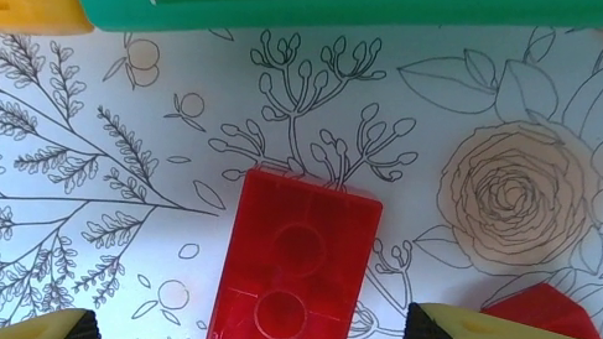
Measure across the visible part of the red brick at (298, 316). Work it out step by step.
True size ≈ 3.2 cm
Edge pixels: (217, 295), (348, 330)
Size in pixels = sqrt((348 - 217)^2 + (330 - 295)^2) = 136 px
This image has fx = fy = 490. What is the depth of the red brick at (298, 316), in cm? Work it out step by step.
Distance = focal length * true size / size in pixels = 490 * 3.2 / 136 = 11.5 cm
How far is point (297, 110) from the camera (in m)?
0.133
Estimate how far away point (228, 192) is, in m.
0.136
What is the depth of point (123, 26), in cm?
10.3
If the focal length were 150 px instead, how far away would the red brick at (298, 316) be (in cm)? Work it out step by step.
Distance = focal length * true size / size in pixels = 150 * 3.2 / 136 = 3.5 cm
